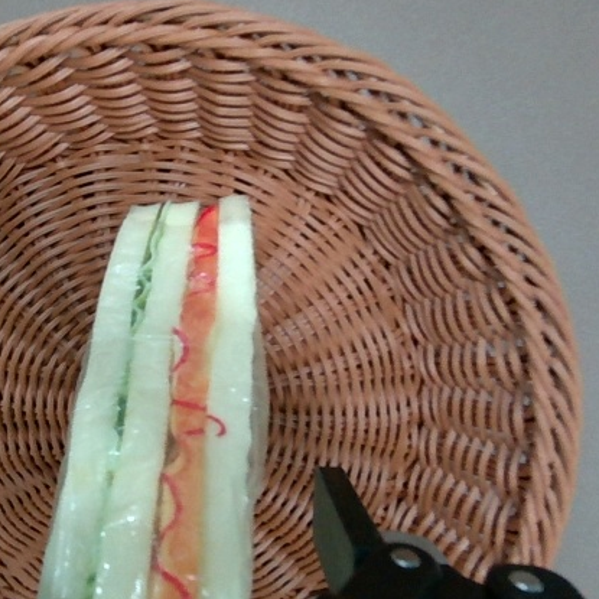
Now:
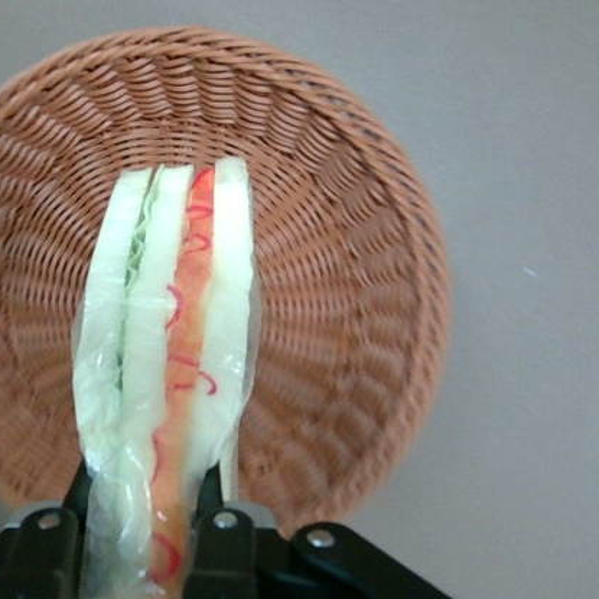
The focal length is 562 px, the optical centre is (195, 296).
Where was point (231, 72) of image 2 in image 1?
[250, 74]
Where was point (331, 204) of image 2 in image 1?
[386, 268]
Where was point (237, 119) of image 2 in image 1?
[253, 143]
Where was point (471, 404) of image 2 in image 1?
[571, 544]
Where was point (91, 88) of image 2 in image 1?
[34, 94]
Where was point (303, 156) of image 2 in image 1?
[349, 199]
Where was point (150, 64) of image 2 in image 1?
[125, 58]
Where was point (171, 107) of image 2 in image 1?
[155, 124]
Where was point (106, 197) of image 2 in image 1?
[59, 253]
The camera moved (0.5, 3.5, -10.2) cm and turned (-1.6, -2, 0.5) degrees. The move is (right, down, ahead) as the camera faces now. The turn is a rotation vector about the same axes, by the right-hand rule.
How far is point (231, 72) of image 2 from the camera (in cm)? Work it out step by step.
Match in image 1: (250, 74)
Lens distortion: small
With the camera's turn undone = (250, 74) rotated by (1.6, 2, -0.5) degrees = (269, 54)
Shift in x = 269 - 231 = 38 px
Pixels from centre = 269 - 195 = 74 px
Depth = (focal length · move right - pixels from centre · move ahead) / shift = (562 · 0.5 - 74 · (-10.2)) / 38 = (281 - (-754.8)) / 38 = 1035.8 / 38 = 27.3 cm
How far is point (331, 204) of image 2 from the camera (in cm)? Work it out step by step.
Match in image 1: (386, 268)
Lens distortion: small
With the camera's turn undone = (386, 268) rotated by (1.6, 2, -0.5) degrees = (408, 250)
Shift in x = 408 - 331 = 77 px
Pixels from centre = 408 - 195 = 213 px
Depth = (focal length · move right - pixels from centre · move ahead) / shift = (562 · 0.5 - 213 · (-10.2)) / 77 = (281 - (-2172.6)) / 77 = 2453.6 / 77 = 31.9 cm
